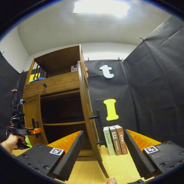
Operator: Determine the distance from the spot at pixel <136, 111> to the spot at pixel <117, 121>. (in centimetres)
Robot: 31.9
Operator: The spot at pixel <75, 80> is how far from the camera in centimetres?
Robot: 55.8
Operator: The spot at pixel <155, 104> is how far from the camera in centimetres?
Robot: 72.5
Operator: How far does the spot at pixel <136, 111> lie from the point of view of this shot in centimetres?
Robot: 103.1
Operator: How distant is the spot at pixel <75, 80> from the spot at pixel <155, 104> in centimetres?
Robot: 89.4
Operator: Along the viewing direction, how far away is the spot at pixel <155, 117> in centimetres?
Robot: 69.8
